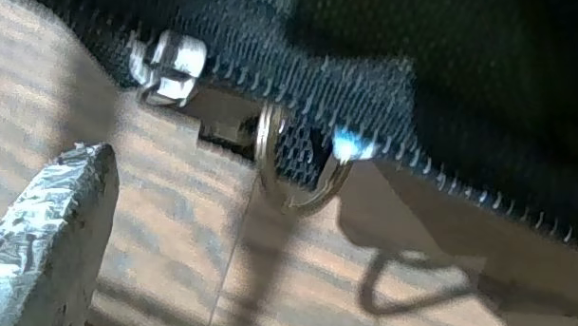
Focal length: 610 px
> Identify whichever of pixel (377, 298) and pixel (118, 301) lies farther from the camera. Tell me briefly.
Of pixel (377, 298) and pixel (118, 301), the camera is farther from pixel (118, 301).
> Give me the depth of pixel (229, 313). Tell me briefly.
In camera coordinates, pixel (229, 313) has a depth of 10.9 in.
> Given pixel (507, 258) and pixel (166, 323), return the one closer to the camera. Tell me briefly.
Measured from the camera, the closer of pixel (507, 258) and pixel (166, 323) is pixel (507, 258).
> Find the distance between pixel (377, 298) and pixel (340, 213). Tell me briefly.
A string stretched from pixel (377, 298) to pixel (340, 213) would measure 1.7 in.
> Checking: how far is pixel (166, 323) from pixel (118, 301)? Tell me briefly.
The Euclidean distance from pixel (166, 323) to pixel (118, 301) measures 1.0 in.
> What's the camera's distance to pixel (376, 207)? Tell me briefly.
Pixel (376, 207) is at a depth of 9.2 in.
